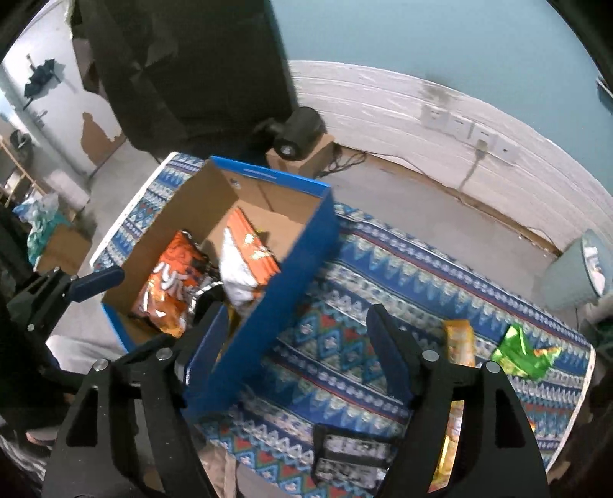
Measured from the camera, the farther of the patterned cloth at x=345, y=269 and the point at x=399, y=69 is the point at x=399, y=69.
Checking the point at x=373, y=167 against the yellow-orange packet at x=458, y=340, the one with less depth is the yellow-orange packet at x=458, y=340.
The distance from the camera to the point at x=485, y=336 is 242mm.
